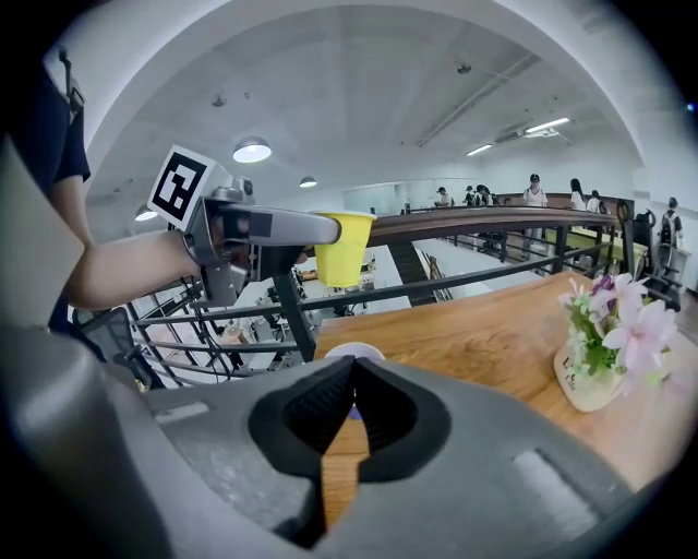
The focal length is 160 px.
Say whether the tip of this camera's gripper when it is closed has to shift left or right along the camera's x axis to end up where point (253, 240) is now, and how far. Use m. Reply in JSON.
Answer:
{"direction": "left", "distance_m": 0.080}

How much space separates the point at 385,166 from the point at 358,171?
0.916 m

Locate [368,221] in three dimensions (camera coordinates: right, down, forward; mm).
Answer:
(15, -54, 159)

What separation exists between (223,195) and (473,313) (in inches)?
19.44

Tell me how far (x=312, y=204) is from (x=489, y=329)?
587.8 centimetres

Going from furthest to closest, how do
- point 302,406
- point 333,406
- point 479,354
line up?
point 479,354
point 333,406
point 302,406

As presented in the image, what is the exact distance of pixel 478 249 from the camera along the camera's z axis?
3056 mm

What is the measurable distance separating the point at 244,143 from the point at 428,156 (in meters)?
5.497

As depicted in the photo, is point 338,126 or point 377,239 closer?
point 377,239

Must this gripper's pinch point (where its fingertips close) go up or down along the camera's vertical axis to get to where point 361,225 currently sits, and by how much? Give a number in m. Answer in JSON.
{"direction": "up", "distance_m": 0.101}

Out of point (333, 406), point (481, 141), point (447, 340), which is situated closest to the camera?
point (333, 406)

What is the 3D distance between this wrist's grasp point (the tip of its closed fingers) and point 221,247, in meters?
0.141

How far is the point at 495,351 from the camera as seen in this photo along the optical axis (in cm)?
23.2

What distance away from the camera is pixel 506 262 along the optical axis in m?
2.116

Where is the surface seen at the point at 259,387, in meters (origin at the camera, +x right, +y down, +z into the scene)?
(-0.042, 0.051, 0.060)

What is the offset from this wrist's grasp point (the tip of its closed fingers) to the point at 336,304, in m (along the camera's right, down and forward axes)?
(-0.049, 0.045, 0.442)

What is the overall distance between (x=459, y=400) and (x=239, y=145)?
2.677 metres

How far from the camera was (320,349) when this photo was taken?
0.324 m

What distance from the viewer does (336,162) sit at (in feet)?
14.982

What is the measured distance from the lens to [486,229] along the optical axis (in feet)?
1.480

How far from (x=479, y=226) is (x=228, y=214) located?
61.7cm

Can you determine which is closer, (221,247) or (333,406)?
(333,406)

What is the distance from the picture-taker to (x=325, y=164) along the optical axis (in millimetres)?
4565

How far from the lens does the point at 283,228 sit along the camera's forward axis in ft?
0.428

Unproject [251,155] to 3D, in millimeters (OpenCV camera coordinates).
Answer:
(-1393, -1636, 1760)

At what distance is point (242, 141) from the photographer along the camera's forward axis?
4.936 feet

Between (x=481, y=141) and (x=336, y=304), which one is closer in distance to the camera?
(x=336, y=304)
